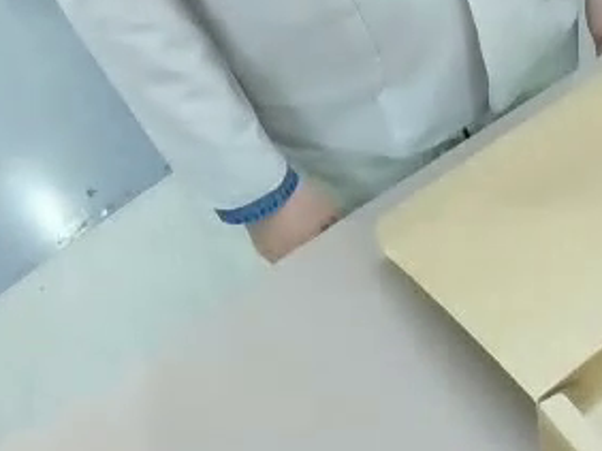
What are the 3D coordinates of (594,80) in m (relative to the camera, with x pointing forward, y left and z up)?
(0.583, -0.233, 0.119)

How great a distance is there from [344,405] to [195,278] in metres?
1.17

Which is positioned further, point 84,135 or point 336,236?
point 84,135

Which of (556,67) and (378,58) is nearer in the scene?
(378,58)

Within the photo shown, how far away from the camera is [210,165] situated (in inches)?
23.15

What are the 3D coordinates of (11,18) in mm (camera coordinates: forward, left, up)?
(2561, 1020, 750)

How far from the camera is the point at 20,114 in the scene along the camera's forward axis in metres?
2.21

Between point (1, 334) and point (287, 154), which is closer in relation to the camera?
point (287, 154)

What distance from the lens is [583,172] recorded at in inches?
20.36

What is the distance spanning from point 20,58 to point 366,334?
2.17m

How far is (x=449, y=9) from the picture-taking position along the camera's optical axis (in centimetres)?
57.1

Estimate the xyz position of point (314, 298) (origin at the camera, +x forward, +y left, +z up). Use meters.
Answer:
(0.584, -0.010, -0.055)

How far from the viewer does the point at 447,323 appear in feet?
1.79

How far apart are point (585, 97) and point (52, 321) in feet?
4.68

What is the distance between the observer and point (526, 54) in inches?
26.13

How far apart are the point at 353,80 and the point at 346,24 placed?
0.06m

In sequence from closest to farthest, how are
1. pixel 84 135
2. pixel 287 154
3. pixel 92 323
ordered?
1. pixel 287 154
2. pixel 92 323
3. pixel 84 135

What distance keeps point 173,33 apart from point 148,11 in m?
0.03

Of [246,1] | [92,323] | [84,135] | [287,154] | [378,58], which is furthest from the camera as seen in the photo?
[84,135]

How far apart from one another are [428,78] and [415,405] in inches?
10.33

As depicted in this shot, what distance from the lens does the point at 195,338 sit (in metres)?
0.59

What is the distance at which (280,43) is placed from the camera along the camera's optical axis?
564 mm

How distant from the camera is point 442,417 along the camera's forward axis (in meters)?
0.51
